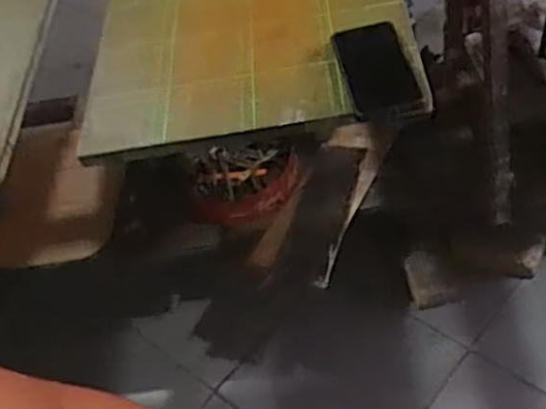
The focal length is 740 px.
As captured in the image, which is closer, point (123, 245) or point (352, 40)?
point (352, 40)

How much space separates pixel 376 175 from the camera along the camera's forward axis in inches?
64.61

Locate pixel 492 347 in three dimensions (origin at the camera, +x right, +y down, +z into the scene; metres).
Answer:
(0.480, 0.312, 1.590)

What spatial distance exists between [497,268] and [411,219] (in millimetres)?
232

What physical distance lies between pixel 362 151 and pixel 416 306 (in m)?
0.367

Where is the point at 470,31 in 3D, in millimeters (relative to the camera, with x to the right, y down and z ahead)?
(507, -444, 1839)

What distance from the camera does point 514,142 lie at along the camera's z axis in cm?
161.7

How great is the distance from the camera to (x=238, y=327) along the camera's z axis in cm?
167.5

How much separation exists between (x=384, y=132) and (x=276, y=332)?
0.503 meters

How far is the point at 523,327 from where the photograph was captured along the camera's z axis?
1.613m

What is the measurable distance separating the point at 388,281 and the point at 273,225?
291 millimetres

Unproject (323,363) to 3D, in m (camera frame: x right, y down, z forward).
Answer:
(0.114, 0.346, 1.633)

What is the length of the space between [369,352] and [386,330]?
60mm

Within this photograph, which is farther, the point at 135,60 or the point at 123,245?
the point at 123,245

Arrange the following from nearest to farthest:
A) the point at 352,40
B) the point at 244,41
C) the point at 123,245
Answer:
1. the point at 352,40
2. the point at 244,41
3. the point at 123,245

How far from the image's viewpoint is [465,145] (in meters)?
1.656

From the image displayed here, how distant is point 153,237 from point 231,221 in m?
0.173

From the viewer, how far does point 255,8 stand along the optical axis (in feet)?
3.240

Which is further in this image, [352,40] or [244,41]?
[244,41]

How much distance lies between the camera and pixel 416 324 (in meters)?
1.627

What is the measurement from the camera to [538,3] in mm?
1621

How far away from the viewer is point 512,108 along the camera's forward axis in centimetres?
160.0

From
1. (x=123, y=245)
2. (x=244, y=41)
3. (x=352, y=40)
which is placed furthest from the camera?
(x=123, y=245)
